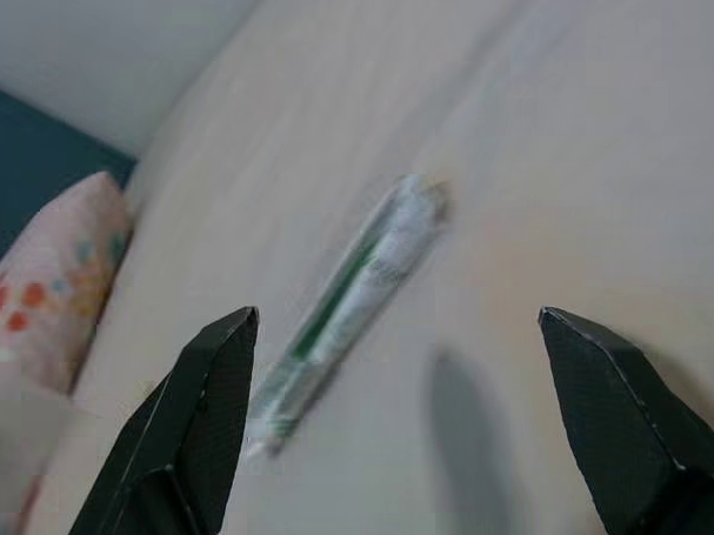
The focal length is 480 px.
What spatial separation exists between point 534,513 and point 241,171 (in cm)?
42.4

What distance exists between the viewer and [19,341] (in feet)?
2.27

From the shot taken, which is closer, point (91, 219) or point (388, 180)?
point (388, 180)

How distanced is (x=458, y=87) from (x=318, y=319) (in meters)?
0.12

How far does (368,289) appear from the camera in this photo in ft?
0.64

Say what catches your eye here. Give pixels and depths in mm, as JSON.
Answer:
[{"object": "floral pillow", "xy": [42, 280], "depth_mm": 734}, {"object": "packet", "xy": [342, 303], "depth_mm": 199}]

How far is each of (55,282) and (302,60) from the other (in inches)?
21.10

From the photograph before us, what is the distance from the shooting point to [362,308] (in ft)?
0.64

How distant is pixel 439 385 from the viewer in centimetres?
14.7

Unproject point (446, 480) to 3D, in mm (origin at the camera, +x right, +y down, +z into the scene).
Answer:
(24, 58, 130)

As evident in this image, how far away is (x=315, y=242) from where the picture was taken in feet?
0.88

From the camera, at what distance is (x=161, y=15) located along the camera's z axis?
2.904ft

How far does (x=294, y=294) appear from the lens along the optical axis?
0.853 ft

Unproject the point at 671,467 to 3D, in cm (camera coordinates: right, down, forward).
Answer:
(4.3, 2.7, 6.4)

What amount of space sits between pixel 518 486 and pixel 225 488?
69 mm

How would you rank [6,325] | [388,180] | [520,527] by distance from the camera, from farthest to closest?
[6,325], [388,180], [520,527]

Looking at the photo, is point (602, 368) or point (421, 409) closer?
point (602, 368)

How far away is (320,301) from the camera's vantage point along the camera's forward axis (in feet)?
0.69
